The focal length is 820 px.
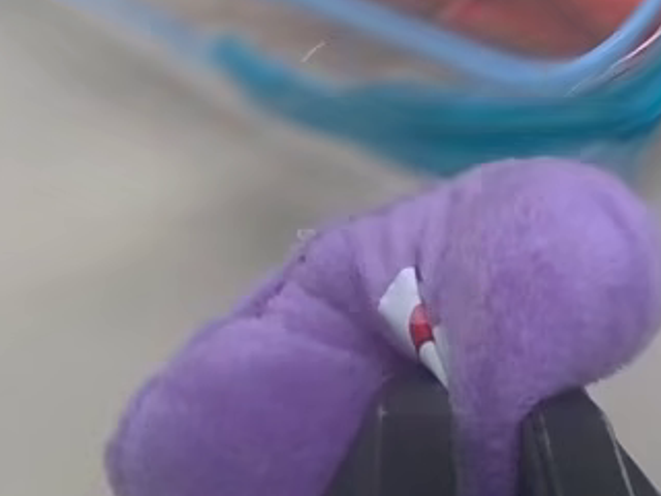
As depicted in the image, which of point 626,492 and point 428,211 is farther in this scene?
point 428,211

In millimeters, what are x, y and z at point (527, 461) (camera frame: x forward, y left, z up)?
(67, -17, -18)

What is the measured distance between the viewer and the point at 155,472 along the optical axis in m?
0.094

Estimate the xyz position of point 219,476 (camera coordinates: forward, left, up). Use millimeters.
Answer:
(91, 12, -26)

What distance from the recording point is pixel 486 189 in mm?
93

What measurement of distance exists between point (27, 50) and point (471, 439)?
6.51 inches

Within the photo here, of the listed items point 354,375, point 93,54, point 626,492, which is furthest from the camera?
point 93,54

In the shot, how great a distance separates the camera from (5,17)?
8.15 inches

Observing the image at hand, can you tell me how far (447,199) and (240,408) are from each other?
0.035m

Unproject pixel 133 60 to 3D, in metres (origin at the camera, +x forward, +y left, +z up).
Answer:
(0.192, 0.043, 0.041)

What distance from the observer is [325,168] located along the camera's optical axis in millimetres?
167

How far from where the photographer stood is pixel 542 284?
0.077m

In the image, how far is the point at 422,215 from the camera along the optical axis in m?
0.099

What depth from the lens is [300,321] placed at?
0.100 m

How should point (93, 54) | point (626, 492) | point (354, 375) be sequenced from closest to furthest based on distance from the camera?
point (626, 492) < point (354, 375) < point (93, 54)

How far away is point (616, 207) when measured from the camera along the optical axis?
0.272ft

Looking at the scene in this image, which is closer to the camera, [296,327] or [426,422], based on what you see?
[426,422]

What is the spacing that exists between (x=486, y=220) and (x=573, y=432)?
0.091 ft

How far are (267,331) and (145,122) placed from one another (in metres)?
0.100

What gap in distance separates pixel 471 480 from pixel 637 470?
0.049 ft

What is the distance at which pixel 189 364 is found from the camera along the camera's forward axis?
10.1 cm

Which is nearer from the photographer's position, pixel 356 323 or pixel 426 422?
pixel 426 422
